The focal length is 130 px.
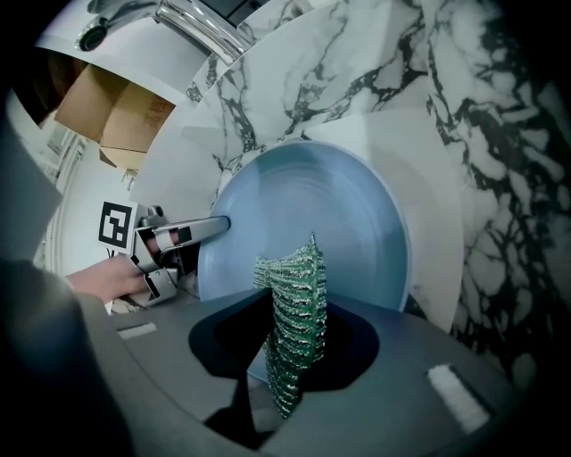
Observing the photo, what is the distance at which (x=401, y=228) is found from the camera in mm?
67

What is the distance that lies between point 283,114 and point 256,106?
0.130 ft

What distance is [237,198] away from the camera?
20.2cm

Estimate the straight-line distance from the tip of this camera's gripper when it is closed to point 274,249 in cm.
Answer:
5.0

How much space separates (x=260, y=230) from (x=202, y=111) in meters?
0.21

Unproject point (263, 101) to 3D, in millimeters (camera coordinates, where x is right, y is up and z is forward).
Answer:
(-31, 162, 142)

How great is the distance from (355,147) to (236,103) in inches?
6.71

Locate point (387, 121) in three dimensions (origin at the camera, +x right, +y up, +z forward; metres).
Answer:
(0.117, 0.117, 0.112)

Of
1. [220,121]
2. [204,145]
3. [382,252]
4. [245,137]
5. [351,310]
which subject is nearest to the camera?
[351,310]

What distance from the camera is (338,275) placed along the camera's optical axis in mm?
104

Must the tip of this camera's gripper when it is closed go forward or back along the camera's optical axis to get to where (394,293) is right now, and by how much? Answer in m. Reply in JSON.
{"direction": "back", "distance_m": 0.038}

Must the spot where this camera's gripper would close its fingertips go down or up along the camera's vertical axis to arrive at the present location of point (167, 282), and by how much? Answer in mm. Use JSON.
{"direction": "down", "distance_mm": 32}

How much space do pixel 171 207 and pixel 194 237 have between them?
0.408ft

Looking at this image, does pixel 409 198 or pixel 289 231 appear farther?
pixel 289 231

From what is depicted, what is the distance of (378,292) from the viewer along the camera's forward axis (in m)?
0.08

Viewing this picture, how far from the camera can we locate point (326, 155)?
117 millimetres

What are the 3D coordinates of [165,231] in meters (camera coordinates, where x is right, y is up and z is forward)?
(-0.159, -0.012, 0.141)

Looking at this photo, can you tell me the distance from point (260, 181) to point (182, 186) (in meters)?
0.18

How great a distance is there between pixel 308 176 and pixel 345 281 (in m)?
0.11

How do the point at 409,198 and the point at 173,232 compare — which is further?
the point at 173,232

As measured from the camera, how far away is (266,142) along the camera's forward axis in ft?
0.74

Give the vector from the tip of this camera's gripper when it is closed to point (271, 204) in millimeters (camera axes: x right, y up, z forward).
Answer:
(-13, 76, 64)

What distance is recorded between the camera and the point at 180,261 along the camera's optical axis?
0.17 metres

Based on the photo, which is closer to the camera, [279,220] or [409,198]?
[409,198]

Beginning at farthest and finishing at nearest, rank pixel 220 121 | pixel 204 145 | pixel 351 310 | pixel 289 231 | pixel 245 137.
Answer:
pixel 204 145 > pixel 245 137 > pixel 220 121 > pixel 289 231 > pixel 351 310

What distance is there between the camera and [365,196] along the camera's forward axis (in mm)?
97

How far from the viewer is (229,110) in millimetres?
158
